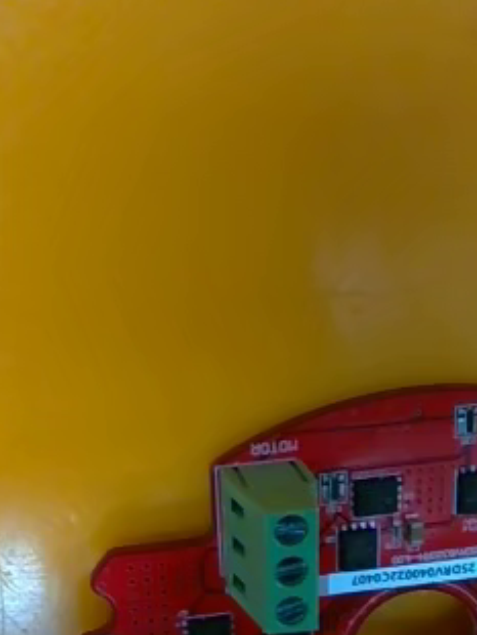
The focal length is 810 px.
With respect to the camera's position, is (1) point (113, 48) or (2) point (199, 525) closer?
(1) point (113, 48)

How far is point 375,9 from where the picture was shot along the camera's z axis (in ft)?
0.296

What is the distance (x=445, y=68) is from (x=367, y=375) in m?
0.037

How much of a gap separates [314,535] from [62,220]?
45mm

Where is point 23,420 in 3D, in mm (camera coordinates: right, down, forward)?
(-26, 13, 96)

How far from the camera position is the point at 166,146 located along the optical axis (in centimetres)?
9.0

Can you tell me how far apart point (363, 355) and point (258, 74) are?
0.036m

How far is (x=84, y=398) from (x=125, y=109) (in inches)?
1.35

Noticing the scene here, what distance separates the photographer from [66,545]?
103 mm

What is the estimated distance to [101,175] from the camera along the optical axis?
8.9 cm

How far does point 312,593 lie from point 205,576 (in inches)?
0.70

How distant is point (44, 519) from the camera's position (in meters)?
0.101

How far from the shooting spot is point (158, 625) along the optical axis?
10.3 cm

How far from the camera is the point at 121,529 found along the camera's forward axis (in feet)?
0.343

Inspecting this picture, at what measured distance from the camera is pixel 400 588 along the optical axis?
0.110m

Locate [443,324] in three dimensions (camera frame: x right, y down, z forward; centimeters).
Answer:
(2.5, 0.1, 10.5)

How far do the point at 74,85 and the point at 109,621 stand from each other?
0.067m

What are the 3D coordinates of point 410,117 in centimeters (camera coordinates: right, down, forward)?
(1.9, -2.2, 9.5)

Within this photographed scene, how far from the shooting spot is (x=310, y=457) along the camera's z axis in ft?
0.340
